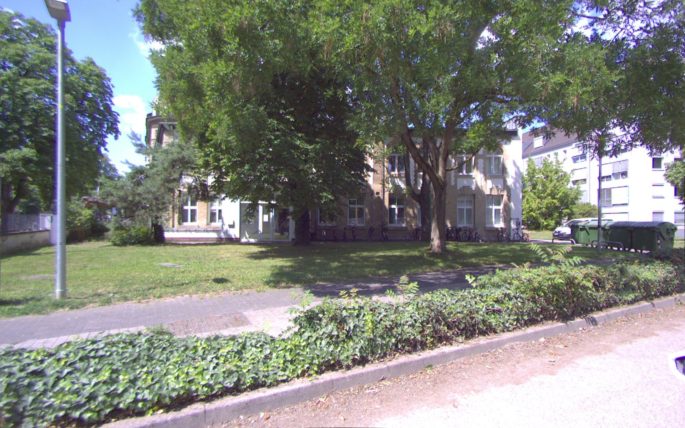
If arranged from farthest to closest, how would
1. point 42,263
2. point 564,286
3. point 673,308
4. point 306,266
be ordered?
point 42,263 > point 306,266 > point 673,308 > point 564,286

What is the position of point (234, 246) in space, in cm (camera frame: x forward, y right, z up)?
(1585, -500, -131)

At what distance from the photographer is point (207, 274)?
8.00m

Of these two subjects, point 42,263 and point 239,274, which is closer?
point 239,274

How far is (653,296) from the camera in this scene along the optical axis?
19.9ft

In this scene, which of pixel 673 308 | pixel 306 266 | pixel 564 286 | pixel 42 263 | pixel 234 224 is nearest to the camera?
pixel 564 286

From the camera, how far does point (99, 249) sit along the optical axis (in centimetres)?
1447

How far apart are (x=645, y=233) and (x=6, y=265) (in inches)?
894

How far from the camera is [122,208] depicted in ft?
56.5

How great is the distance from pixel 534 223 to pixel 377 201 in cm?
2510

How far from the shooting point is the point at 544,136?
26.6 feet

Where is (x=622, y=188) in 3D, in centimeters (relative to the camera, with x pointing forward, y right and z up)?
(4290, 3384, 333)

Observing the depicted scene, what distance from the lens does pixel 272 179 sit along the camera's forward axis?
1103cm

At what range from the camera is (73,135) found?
2371cm

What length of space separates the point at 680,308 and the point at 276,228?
22.5 m

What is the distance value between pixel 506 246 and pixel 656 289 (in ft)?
30.2

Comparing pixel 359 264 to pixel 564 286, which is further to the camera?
pixel 359 264

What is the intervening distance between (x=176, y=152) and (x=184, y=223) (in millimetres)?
8428

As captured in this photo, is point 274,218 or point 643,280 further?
point 274,218

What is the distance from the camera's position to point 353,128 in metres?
5.35

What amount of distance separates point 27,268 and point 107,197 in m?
8.55

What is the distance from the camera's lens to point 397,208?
2901 centimetres

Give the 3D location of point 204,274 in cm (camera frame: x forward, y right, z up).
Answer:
(805, -322, -127)
